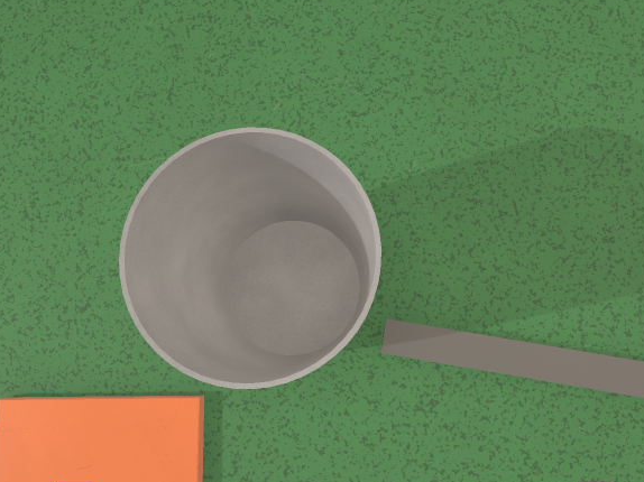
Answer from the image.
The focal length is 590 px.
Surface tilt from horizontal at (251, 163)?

89°

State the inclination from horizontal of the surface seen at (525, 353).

0°

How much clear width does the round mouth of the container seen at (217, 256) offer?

7.3 centimeters

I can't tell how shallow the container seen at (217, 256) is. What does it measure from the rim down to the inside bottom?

10.9 centimeters

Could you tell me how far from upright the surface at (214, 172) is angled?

1°

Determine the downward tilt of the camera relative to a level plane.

80°

